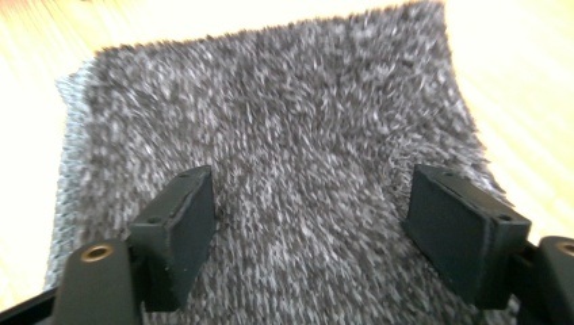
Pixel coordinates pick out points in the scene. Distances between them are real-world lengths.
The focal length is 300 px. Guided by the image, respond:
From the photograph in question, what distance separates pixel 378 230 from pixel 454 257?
0.024 meters

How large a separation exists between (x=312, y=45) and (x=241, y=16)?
4.3cm

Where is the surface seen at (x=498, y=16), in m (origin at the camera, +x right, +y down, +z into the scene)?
(0.122, -0.084, 0.168)

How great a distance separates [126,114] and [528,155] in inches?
6.79

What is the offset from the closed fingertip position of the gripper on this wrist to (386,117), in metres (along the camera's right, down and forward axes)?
(0.031, -0.025, 0.006)

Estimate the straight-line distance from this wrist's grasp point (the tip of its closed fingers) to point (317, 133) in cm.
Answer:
1.8

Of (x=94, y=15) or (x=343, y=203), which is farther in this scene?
(x=94, y=15)

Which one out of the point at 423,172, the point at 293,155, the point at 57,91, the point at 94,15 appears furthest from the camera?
the point at 94,15

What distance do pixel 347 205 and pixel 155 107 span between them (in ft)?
0.271

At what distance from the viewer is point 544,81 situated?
0.491 feet

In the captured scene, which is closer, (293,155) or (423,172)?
(423,172)

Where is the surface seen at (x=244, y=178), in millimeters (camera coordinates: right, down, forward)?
(-14, 5, 101)

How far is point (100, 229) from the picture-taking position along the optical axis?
0.091 metres

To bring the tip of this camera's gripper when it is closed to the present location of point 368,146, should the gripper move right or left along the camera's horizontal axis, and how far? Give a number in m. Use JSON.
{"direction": "right", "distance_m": 0.022}

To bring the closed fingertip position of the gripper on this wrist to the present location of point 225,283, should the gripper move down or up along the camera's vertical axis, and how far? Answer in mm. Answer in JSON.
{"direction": "down", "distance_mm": 29}

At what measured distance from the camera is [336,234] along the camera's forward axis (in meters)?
0.093

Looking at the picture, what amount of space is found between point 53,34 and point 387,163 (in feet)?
0.547

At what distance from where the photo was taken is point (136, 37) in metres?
0.145

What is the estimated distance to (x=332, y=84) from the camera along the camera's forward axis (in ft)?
0.418

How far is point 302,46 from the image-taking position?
0.465 ft

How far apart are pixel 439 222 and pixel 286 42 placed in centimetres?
10.6

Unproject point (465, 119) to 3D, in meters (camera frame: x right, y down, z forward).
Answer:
(0.074, -0.018, 0.122)

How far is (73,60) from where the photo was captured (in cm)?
13.7

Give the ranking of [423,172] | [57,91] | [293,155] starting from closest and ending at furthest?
[423,172] < [293,155] < [57,91]

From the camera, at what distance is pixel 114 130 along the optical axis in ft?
0.353

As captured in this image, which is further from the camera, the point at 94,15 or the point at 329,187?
the point at 94,15

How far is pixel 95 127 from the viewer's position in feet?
0.349
